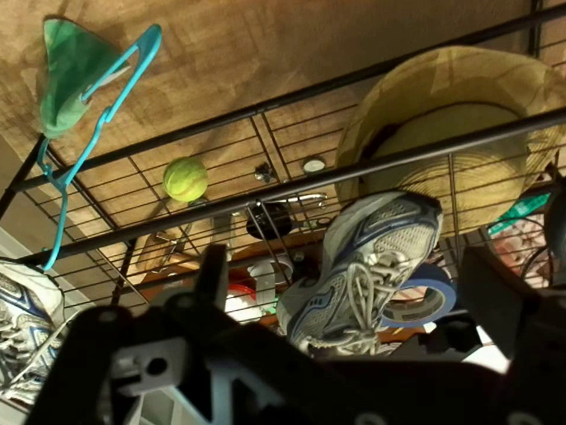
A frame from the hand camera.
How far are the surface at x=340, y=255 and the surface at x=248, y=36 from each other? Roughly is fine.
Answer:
Approximately 37 cm.
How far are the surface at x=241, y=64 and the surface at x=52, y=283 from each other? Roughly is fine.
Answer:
Approximately 41 cm.
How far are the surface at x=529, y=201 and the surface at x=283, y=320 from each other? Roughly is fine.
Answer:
Approximately 61 cm.
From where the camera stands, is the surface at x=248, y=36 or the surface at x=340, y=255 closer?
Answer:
The surface at x=340, y=255.
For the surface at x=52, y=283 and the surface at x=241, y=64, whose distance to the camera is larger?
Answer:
The surface at x=241, y=64.
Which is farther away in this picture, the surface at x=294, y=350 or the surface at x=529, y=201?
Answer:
The surface at x=529, y=201.
